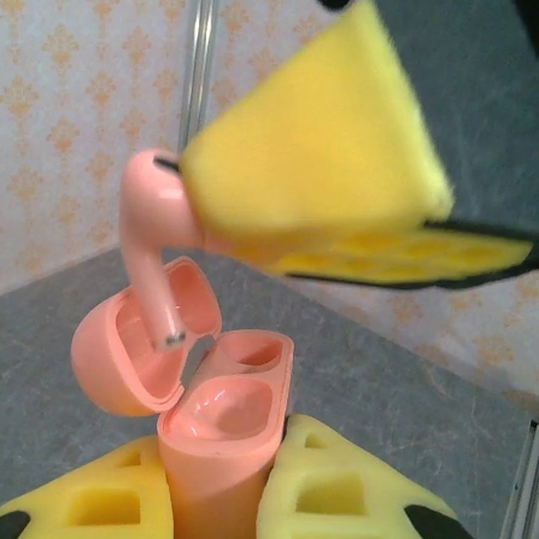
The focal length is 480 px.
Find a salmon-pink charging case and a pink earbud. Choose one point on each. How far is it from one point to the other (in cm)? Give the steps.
Salmon-pink charging case: pixel (129, 379), depth ≈ 7.2 cm
Pink earbud: pixel (157, 215), depth ≈ 7.2 cm
Difference across the image ≈ 2.5 cm
Depth difference = 7.2 − 7.2 = 0.0 cm
Distance = √(difference across the image² + depth difference²) = √(2.5² + 0.0²) = 2.5 cm
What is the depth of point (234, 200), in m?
0.071
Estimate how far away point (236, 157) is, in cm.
7.2
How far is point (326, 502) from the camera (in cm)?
7.0
